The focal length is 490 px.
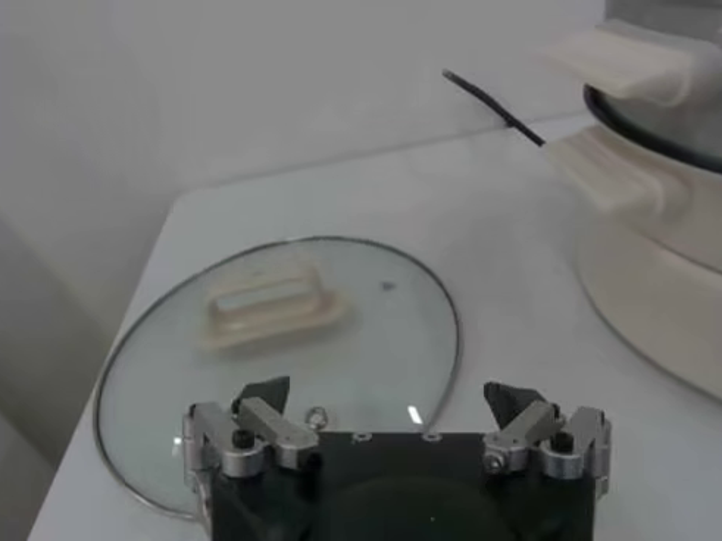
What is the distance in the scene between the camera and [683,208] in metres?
0.25

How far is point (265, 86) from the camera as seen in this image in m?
0.58

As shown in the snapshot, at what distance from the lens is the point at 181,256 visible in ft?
1.67

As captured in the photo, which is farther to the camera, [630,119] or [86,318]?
[86,318]

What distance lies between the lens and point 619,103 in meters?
0.28

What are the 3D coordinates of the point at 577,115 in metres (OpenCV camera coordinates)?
(0.291, -0.208, 0.647)

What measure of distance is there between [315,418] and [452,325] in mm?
128

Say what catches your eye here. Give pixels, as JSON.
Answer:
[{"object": "glass lid", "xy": [275, 355]}]

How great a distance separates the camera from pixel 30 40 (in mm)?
515

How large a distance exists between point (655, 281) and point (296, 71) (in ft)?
1.48

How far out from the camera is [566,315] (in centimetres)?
36.5

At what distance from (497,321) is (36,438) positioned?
87.8 cm

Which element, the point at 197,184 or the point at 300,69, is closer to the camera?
the point at 300,69

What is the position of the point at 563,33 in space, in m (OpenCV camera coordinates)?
(0.247, -0.288, 0.584)

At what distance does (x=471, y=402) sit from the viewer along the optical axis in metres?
0.32

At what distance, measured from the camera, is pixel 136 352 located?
0.40 m

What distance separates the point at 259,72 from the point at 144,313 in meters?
0.31

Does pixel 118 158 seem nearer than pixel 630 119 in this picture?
No
